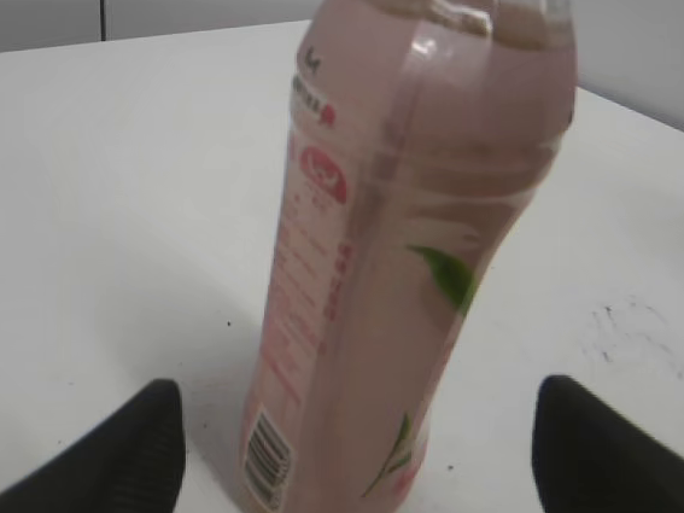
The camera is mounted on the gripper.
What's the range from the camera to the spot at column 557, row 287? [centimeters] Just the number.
32.8
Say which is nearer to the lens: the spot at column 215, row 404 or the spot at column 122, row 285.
spot at column 215, row 404
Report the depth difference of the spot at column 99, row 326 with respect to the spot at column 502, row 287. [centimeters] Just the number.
-5.9
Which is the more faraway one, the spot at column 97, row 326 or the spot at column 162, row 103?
spot at column 162, row 103
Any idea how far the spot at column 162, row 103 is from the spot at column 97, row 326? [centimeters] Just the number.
20.9
